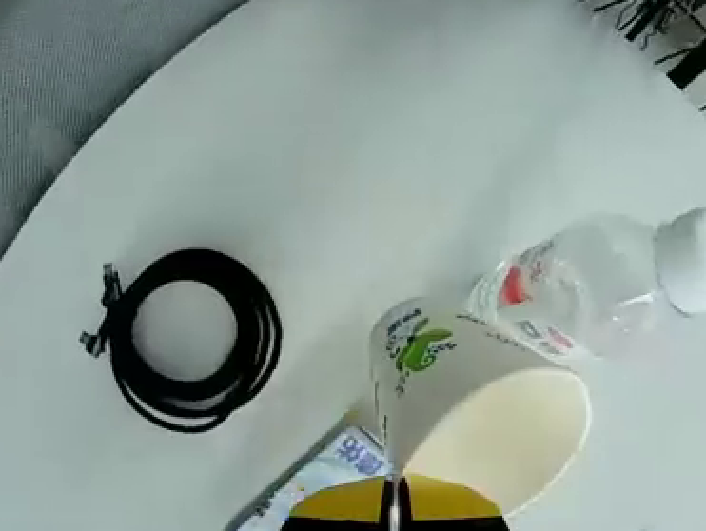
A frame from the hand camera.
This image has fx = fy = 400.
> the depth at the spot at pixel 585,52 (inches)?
12.8 in
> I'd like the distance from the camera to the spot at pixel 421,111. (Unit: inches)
11.2 in
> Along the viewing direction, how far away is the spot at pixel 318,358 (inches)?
9.4 in
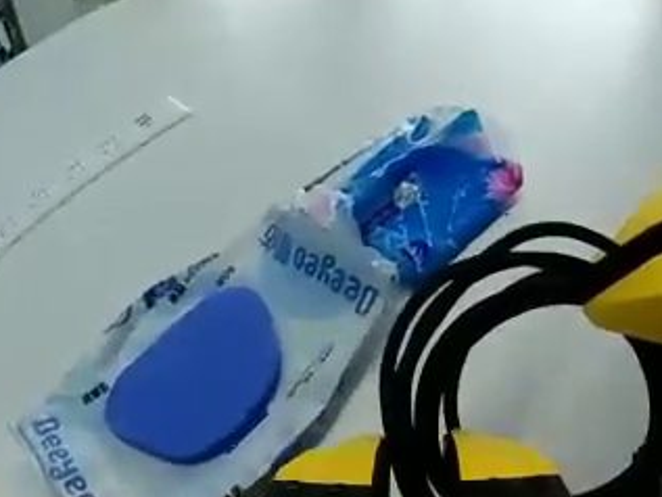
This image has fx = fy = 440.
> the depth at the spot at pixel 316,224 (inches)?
9.7 in
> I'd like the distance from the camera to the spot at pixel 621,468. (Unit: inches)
6.3 in
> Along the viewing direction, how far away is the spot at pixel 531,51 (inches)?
17.0 in
